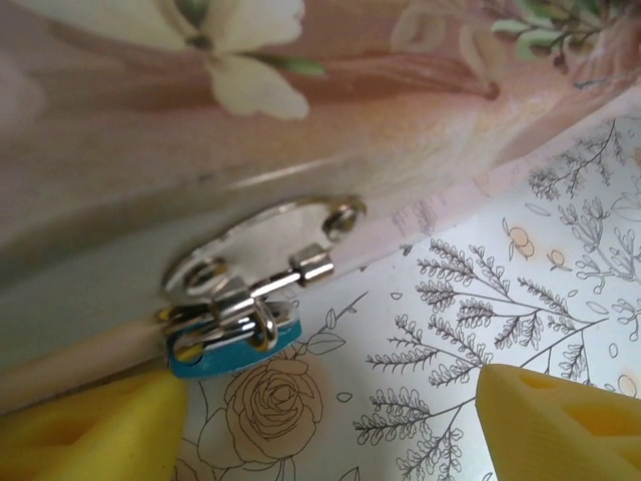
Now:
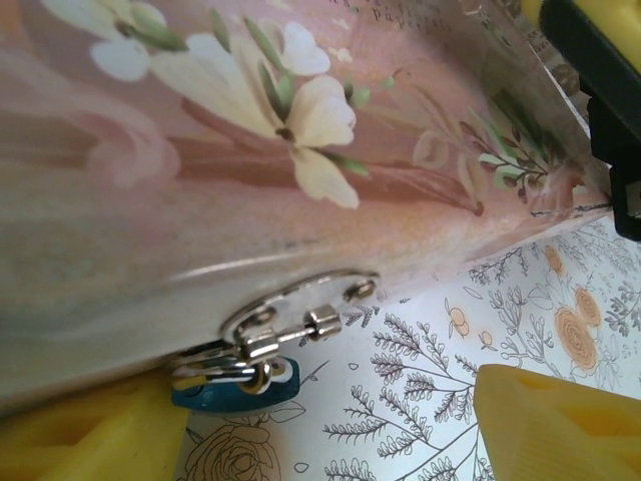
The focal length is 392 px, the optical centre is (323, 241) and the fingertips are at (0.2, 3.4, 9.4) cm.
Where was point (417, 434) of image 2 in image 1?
[474, 361]
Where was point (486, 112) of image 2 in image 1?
out of view
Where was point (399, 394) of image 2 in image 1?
[451, 321]
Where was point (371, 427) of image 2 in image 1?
[420, 356]
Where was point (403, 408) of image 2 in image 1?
[456, 336]
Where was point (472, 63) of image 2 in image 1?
out of view
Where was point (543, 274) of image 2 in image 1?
[632, 181]
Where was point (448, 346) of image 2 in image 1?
[508, 269]
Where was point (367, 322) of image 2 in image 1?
[409, 249]
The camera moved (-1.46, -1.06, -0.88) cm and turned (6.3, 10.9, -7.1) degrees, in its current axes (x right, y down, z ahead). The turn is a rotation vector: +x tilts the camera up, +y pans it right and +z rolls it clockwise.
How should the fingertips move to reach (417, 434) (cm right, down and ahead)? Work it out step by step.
Same point in image 1: (474, 361)
Lens distortion: small
Corrected for the turn = (474, 361) rotated by (-6.3, -10.9, 7.1) degrees = (380, 416)
Disparity in x = 380 − 417 = -37 px
Pixels from centre = 380 − 323 = 57 px
Depth = (focal length × move right − pixels from centre × move ahead) ÷ disparity = (392 × (-1.46) − 57 × (-0.88)) ÷ (-37) = (-572.32 − (-50.16)) ÷ (-37) = -522.16 ÷ (-37) = 14.1 cm
Right of the camera = (x − centre x) × depth ÷ focal length = (417 − 323) × 14.1 ÷ 392 = 3.4 cm
Down from the camera = (y − centre y) × depth ÷ focal length = (434 − 241) × 14.1 ÷ 392 = 6.9 cm
From the fingertips = (right, down, depth) − fingertips = (3.4, 6.9, 14.1) − (0.2, 3.4, 9.4) = (3.2, 3.5, 4.7) cm
Between the fingers? no
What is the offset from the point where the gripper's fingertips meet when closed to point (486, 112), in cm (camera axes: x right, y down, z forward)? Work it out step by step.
Same point in image 1: out of view, so can't triangulate
Estimated depth ≈ 8.1 cm
Right of the camera = (x − centre x) × depth ÷ focal length = (486 − 323) × 8.1 ÷ 392 = 3.4 cm
Down from the camera = (y − centre y) × depth ÷ focal length = (112 − 241) × 8.1 ÷ 392 = -2.7 cm
From the fingertips = (right, down, depth) − fingertips = (3.4, -2.7, 8.1) − (0.2, 3.4, 9.4) = (3.2, -6.1, -1.3) cm
Between the fingers? no
